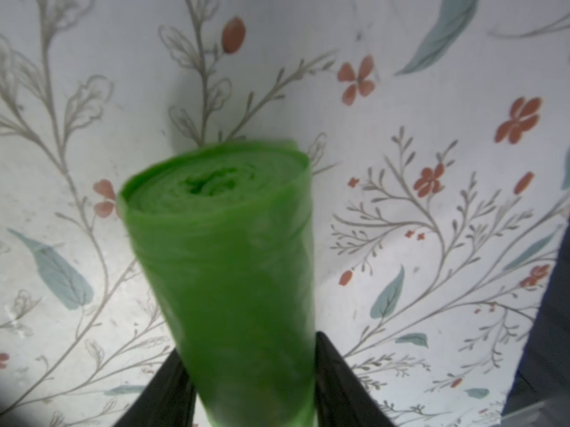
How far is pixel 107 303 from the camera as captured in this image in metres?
0.088

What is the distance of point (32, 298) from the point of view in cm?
7.9

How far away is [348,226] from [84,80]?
0.321 feet

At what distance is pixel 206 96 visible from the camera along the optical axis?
0.067 meters

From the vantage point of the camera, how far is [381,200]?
10.0 centimetres

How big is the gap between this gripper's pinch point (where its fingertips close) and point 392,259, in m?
0.070

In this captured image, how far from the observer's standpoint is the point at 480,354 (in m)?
0.180

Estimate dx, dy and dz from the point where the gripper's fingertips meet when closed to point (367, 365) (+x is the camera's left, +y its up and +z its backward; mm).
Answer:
(-60, -37, -58)

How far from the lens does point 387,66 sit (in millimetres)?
78

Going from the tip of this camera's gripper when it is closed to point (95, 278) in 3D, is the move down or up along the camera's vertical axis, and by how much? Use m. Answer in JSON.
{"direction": "up", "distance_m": 0.026}

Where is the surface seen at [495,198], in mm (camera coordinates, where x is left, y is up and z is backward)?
(-91, 6, -116)

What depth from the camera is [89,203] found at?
7.1cm

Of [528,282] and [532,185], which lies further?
[528,282]

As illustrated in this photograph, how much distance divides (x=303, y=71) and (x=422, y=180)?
0.063m

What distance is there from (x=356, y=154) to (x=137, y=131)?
0.237 feet

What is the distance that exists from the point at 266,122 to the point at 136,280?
0.242ft

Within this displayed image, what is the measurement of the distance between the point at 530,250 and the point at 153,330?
190 mm

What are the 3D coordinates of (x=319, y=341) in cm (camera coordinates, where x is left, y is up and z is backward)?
(-1.2, -4.3, -8.9)

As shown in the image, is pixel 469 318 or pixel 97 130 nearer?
pixel 97 130

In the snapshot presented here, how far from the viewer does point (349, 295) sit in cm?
12.1

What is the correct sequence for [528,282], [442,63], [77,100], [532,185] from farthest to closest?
[528,282]
[532,185]
[442,63]
[77,100]

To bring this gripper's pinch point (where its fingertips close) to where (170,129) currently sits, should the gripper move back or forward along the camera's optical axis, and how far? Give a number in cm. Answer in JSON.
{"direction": "back", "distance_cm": 2.7}

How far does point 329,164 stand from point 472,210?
7.4cm

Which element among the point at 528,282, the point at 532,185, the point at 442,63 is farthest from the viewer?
the point at 528,282

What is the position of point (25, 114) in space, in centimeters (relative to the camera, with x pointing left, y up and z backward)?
(7.0, 2.5, -5.7)

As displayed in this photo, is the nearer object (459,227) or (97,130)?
(97,130)

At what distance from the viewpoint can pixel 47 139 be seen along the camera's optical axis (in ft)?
0.198
